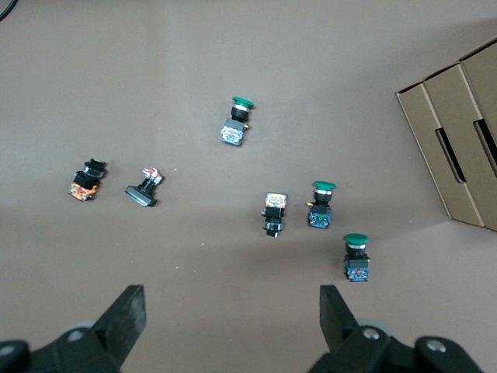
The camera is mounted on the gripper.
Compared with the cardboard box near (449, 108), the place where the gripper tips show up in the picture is lower.
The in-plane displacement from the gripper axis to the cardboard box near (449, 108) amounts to 28 cm to the right and 14 cm up.
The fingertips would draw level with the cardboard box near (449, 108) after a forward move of 25 cm.
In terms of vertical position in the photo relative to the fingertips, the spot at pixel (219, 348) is further down.
